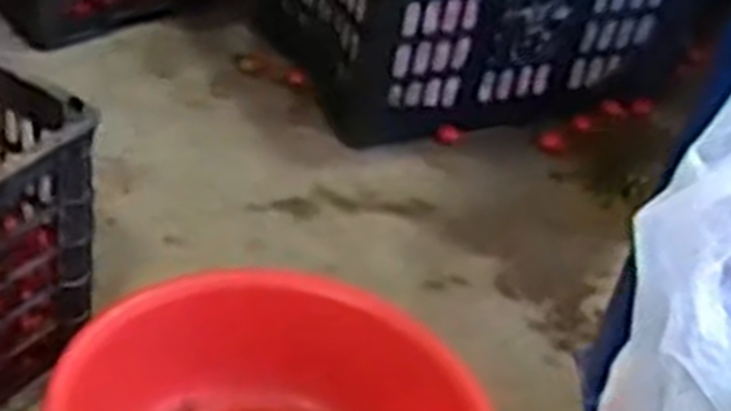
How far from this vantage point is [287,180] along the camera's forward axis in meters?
1.448

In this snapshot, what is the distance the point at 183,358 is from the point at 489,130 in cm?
59.9

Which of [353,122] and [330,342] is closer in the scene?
[330,342]

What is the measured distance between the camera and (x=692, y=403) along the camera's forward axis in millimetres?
431

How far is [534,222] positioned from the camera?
4.654 ft

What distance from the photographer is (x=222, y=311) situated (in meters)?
1.091

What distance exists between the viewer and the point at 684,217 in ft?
1.595

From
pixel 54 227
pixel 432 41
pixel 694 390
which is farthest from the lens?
pixel 432 41

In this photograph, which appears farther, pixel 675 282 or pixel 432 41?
pixel 432 41

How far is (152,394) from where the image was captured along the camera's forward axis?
1.081m

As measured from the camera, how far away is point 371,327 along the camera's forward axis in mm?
1085

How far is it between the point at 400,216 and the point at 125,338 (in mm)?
428

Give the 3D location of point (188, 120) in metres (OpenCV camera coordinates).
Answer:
(-0.222, -0.107, 1.514)

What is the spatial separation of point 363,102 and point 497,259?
27.0 cm

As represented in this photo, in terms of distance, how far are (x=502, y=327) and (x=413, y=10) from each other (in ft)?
1.248

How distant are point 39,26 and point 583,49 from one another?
0.685m

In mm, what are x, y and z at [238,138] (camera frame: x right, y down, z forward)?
(-156, -83, 1494)

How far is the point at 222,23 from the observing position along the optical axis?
1.784 metres

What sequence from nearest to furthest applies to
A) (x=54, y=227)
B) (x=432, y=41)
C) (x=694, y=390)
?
(x=694, y=390) < (x=54, y=227) < (x=432, y=41)

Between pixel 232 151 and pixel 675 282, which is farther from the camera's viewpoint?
pixel 232 151

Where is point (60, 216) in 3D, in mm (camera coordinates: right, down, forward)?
(-261, 9, 1023)

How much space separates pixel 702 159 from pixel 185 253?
34.42 inches

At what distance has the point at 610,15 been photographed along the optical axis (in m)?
1.544
